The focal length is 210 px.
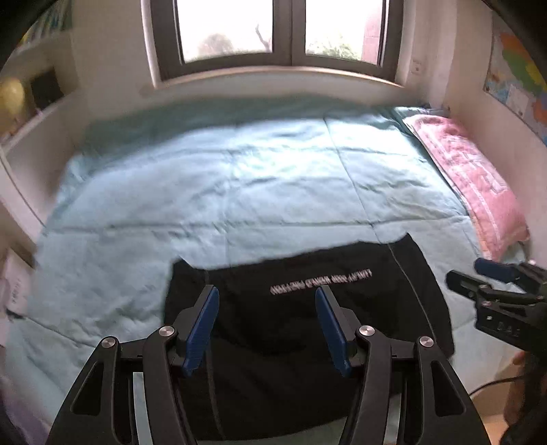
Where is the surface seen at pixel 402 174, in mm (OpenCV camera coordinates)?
(464, -207, 612)

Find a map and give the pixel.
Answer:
(516, 79)

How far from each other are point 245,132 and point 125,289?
0.651m

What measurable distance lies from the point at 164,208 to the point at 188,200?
0.069 meters

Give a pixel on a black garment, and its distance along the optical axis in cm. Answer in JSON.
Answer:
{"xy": [307, 308], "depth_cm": 35.2}

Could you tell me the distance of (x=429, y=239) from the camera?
0.457 m

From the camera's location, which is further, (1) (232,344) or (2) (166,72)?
(2) (166,72)

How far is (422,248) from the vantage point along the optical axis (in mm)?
443

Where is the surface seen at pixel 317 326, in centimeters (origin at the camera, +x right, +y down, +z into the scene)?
(8.0, 15.7, 32.8)

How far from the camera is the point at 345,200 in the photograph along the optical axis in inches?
21.46

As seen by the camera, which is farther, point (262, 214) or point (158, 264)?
point (262, 214)

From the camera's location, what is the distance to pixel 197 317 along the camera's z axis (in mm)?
86

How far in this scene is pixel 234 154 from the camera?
2.123ft

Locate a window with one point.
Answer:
(273, 30)

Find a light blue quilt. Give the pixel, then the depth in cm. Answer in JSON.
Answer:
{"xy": [222, 178], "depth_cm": 57.8}

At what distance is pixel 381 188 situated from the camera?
1.882 feet

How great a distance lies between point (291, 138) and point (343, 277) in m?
0.544

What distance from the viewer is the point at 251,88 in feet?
2.441

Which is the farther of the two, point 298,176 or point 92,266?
point 298,176

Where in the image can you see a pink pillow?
(471, 185)

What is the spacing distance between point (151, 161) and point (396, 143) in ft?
3.186

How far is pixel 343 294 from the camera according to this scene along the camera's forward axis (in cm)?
35.9
